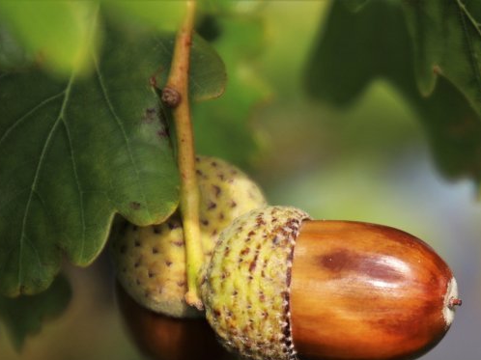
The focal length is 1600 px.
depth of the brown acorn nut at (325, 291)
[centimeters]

I'd estimate 16.7 centimeters.

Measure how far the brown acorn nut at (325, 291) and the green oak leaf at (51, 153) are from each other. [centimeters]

Roughly 3.2 centimeters in a straight line.

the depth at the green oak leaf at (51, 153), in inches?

Approximately 6.6 inches.

